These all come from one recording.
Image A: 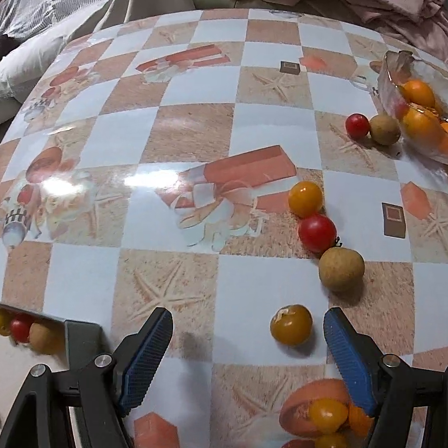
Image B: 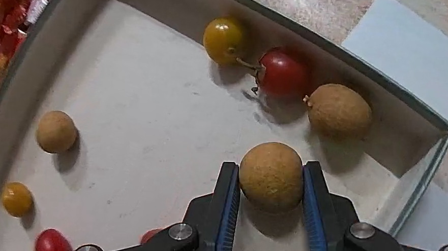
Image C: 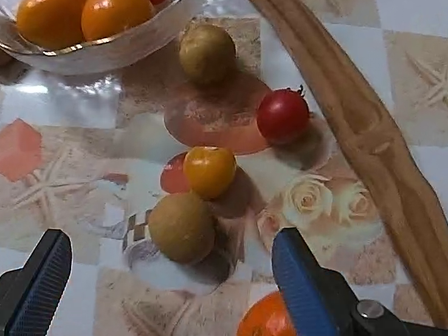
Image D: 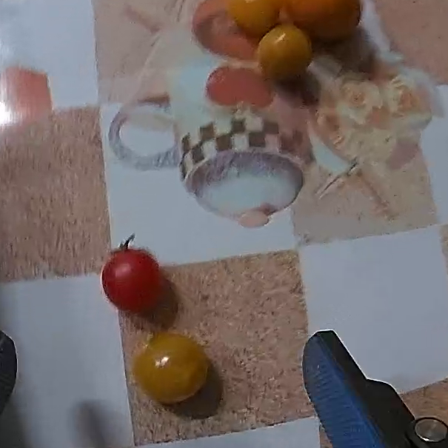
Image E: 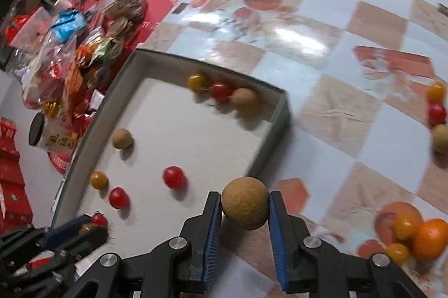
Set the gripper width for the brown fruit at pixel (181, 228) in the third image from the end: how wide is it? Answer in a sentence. From the image, the width of the brown fruit at pixel (181, 228) in the third image from the end is estimated at 2.8 cm.
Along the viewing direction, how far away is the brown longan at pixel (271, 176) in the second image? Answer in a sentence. The z-distance from the camera to the brown longan at pixel (271, 176) in the second image is 10.8 cm.
